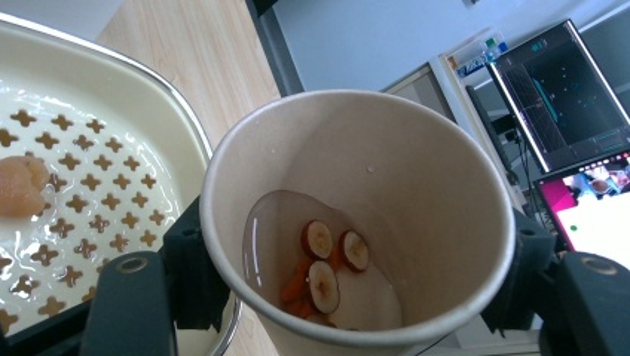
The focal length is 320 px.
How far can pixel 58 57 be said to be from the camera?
12.7cm

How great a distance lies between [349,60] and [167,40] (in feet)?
4.391

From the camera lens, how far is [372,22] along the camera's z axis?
1.497m

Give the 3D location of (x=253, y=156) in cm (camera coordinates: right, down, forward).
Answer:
(-1.7, -0.6, 9.3)

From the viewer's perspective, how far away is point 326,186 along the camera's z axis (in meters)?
0.129

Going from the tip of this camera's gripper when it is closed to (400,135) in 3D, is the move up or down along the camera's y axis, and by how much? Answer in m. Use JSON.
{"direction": "up", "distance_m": 0.020}

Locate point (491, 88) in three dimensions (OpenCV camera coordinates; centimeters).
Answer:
(94.5, -47.9, 171.7)

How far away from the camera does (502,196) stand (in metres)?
0.075

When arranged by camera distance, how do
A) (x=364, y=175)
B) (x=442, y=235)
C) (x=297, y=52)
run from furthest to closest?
(x=297, y=52) > (x=364, y=175) > (x=442, y=235)

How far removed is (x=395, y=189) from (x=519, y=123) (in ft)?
5.787

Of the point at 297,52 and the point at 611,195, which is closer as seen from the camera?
the point at 611,195

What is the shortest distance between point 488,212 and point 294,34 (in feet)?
6.065

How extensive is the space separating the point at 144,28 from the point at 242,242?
1.089 feet

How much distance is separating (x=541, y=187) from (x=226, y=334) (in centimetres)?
172.4

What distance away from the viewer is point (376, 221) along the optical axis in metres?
0.133

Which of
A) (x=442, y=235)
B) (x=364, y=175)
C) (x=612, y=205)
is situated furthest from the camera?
(x=612, y=205)

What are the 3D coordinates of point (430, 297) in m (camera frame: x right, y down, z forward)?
(0.034, 0.035, 0.095)

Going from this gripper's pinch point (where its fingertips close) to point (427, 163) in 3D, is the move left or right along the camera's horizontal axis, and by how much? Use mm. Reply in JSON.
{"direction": "right", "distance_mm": 25}

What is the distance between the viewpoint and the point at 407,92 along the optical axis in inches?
56.81

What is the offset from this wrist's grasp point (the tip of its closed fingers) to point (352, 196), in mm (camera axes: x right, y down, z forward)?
(7, 1, 20)

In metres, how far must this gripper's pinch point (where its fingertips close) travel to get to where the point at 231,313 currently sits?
0.063

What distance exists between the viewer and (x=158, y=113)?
0.155 m

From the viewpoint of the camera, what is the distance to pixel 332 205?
13.7 centimetres

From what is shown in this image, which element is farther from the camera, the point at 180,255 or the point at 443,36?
the point at 443,36

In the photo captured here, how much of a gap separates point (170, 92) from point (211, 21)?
12.79 inches

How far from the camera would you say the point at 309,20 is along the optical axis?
1684 mm
